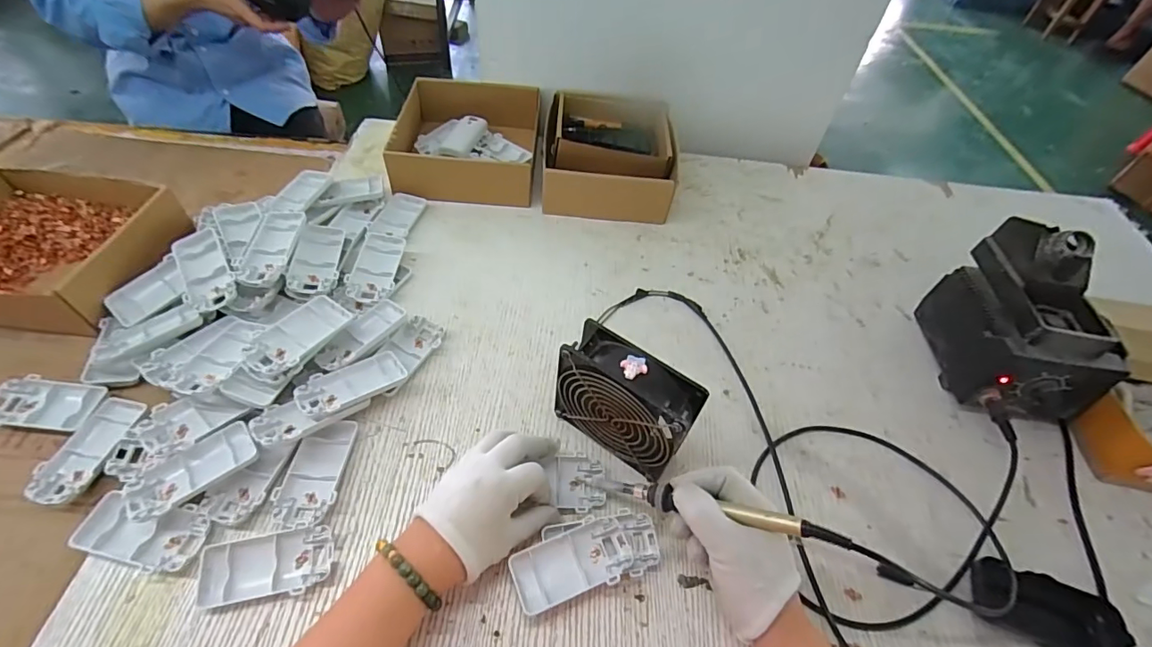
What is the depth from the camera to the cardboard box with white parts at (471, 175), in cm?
72.1
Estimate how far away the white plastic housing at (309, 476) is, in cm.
44.4
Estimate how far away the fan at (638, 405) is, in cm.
44.5
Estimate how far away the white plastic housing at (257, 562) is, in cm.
39.6
